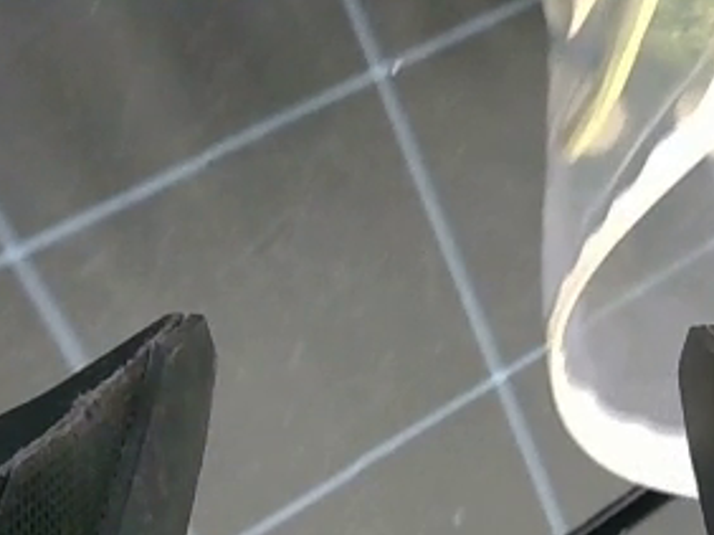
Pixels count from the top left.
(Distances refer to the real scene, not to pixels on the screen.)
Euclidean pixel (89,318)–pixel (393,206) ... 91 millimeters.
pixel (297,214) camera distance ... 288 millimeters.
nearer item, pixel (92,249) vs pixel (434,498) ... Pixel (92,249).
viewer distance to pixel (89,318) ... 275 millimeters.
